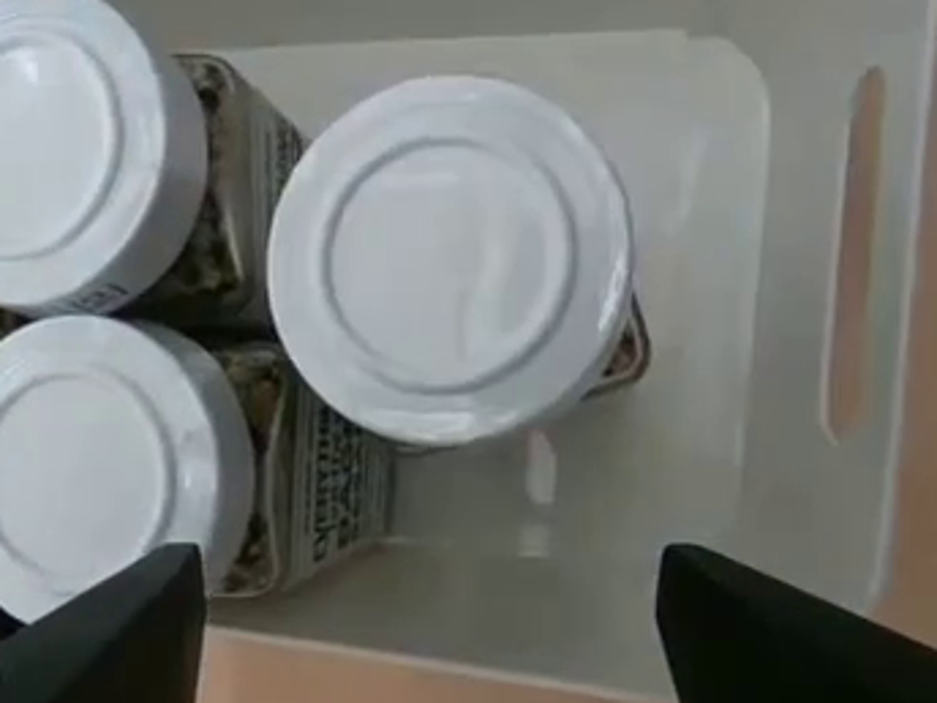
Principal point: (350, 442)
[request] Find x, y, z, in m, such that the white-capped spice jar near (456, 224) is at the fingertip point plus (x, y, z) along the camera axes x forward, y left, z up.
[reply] (-0.007, -0.002, 0.044)
